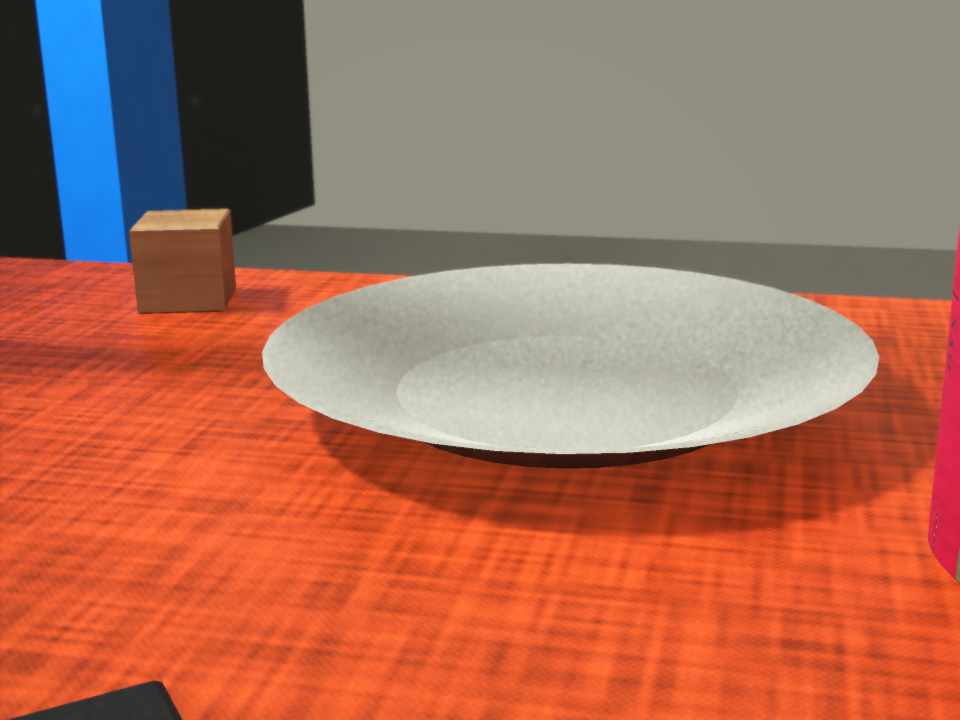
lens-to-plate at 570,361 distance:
44.4 centimeters.
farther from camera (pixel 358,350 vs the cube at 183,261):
The cube at 183,261.
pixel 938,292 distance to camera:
394.1 centimeters.
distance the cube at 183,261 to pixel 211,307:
2.1 centimeters.
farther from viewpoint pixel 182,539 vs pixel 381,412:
Pixel 381,412.
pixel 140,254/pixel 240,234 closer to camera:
Pixel 140,254.
